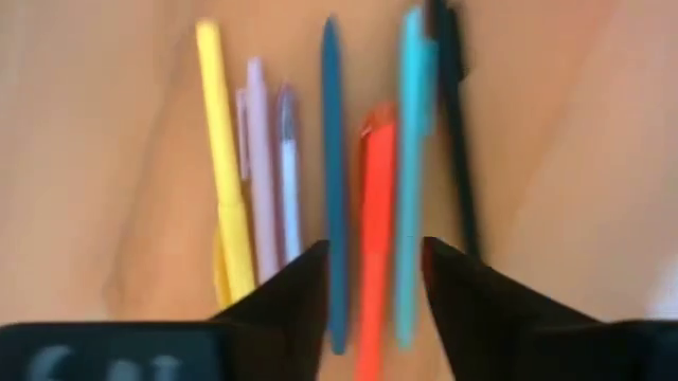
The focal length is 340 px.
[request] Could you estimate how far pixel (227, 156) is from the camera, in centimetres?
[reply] 14.6 cm.
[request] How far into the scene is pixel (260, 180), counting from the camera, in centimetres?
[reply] 14.4 cm.
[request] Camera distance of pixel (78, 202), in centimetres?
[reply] 15.4 cm.
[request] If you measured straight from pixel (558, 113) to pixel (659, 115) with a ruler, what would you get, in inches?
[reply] 1.7 in.
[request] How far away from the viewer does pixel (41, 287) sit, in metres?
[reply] 0.160 m.
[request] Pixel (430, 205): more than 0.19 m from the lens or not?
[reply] No.
